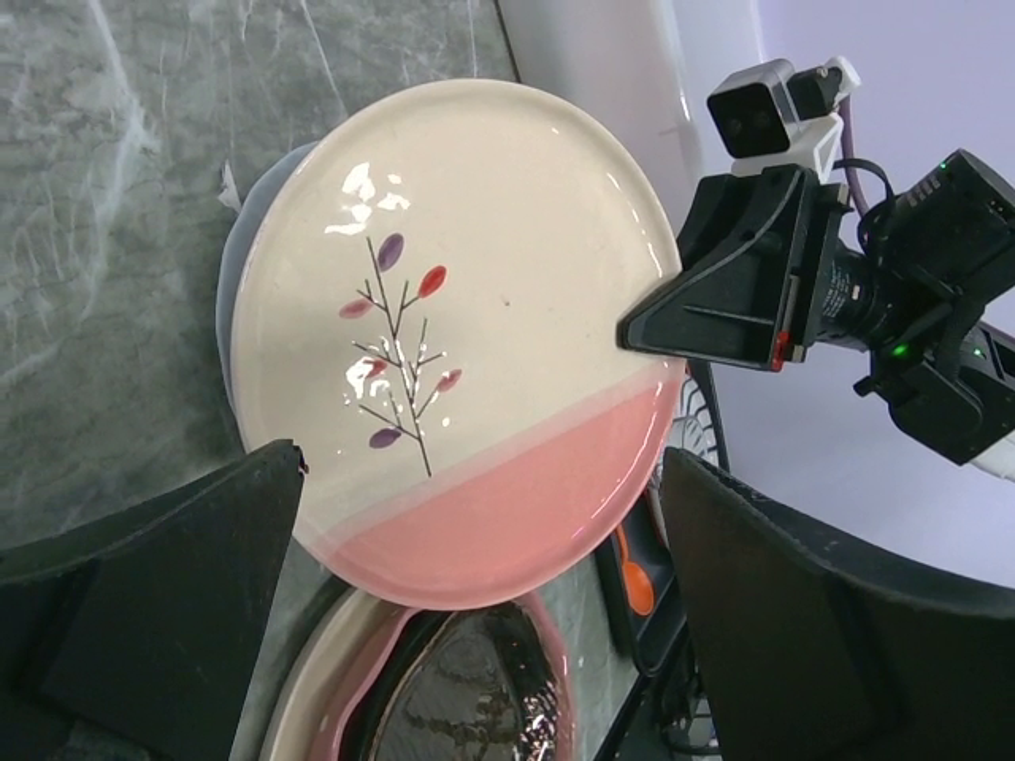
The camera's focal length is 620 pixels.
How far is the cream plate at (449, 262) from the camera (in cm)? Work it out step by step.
Actual size ~ 20.1 cm
Opposite edges: (444, 82), (468, 606)
Size in the image = sqrt((468 - 444)**2 + (606 - 82)**2) = 525 px
Depth = focal length * actual size / size in the image = 620 * 20.1 / 525 = 23.7 cm
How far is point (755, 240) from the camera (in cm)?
28.8
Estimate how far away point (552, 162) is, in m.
0.254
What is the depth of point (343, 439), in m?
0.224
